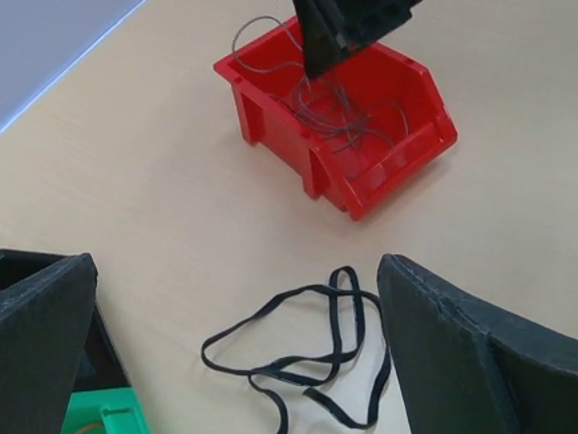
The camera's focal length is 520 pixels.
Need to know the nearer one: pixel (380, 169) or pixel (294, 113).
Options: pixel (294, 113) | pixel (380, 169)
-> pixel (380, 169)
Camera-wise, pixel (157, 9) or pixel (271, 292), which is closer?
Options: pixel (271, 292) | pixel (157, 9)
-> pixel (271, 292)
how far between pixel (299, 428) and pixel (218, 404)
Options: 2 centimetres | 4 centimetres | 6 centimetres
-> 6 centimetres
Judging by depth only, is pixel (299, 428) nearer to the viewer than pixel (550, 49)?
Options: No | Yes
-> Yes
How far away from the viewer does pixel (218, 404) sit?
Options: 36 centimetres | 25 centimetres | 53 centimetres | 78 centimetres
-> 36 centimetres
